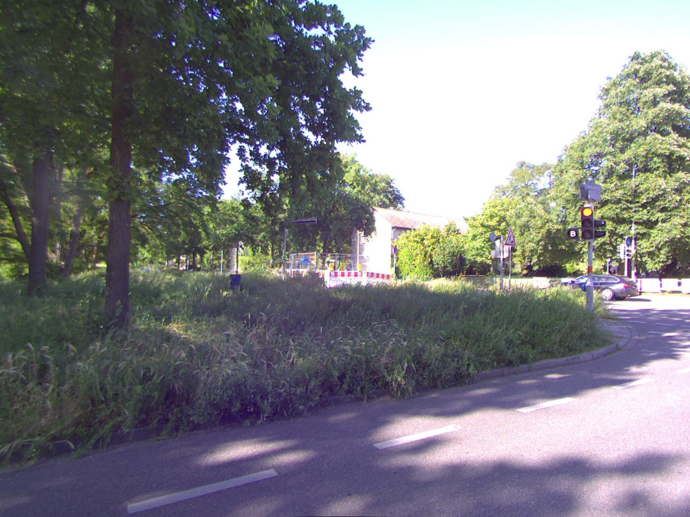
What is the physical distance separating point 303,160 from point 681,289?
101 ft

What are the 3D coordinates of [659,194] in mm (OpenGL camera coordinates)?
(19803, 3898, -26866)

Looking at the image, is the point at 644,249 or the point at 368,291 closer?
the point at 368,291

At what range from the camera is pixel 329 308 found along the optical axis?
8582mm

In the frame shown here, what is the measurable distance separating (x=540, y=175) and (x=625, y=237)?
31262 mm

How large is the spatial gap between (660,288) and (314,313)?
95.2ft

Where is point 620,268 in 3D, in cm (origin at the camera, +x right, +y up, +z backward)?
(2101, -74, -3248)

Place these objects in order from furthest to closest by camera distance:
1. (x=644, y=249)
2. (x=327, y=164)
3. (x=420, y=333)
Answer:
(x=644, y=249)
(x=420, y=333)
(x=327, y=164)

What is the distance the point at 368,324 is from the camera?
739 cm

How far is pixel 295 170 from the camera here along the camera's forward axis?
23.2 ft

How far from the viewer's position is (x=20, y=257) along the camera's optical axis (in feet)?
72.0

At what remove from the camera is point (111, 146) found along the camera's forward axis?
18.1 ft

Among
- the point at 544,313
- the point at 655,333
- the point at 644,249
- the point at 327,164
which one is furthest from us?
the point at 644,249

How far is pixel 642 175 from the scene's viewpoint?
2840 centimetres

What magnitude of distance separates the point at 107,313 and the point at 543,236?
105ft

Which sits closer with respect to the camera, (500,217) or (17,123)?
(17,123)

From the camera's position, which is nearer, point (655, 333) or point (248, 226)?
point (655, 333)

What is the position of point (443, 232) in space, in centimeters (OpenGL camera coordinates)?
(1175, 295, -5102)

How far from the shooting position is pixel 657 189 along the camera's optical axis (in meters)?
26.8

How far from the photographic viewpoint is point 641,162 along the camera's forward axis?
30.0 meters

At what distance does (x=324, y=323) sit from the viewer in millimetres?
7230

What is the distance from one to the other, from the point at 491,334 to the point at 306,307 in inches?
134

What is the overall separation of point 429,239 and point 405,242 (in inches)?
108
